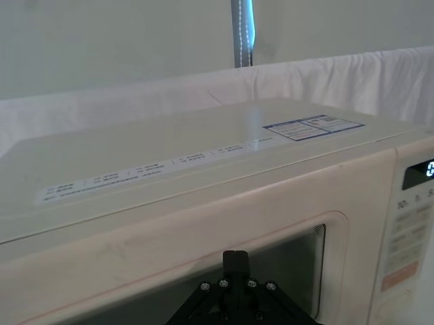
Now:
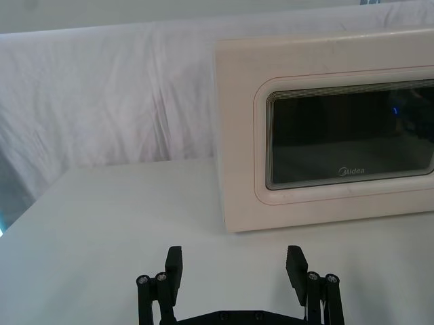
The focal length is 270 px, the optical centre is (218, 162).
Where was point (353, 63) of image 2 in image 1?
[169, 257]
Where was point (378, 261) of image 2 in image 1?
out of view
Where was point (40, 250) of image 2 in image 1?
out of view
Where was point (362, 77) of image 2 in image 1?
[191, 268]
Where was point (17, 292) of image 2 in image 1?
out of view
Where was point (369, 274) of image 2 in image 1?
out of view
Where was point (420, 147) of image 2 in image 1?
[298, 301]
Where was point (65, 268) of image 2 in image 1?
out of view
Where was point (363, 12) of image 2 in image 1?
[232, 78]
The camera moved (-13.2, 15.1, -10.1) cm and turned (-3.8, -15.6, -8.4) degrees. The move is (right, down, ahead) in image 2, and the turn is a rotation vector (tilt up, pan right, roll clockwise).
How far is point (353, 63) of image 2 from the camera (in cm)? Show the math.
In image 1: (169, 257)
Lens distortion: small
Corrected for the turn = (169, 257) rotated by (3.8, 15.6, 8.4) degrees = (232, 233)
Parallax in y = 233 − 63 = 170 px
Pixels from centre = 233 − 162 = 71 px
Depth = (focal length × move down − pixels from centre × move ahead) / parallax = (270 × 15.1 − 71 × (-10.1)) / 170 = (4077 − (-717.1)) / 170 = 4794.1 / 170 = 28.2 cm
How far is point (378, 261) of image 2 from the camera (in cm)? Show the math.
In image 1: out of view, so can't triangulate
Depth ≈ 31.6 cm
